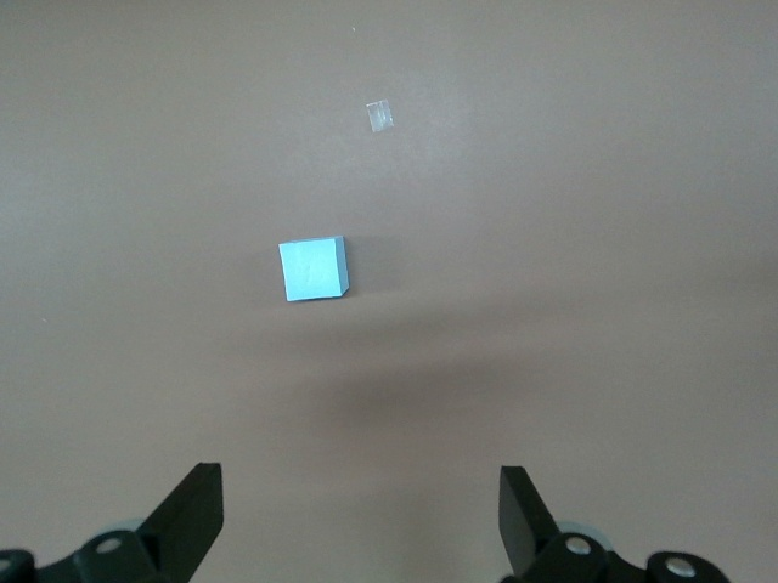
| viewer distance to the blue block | 498 millimeters. |
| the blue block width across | 67 millimeters. |
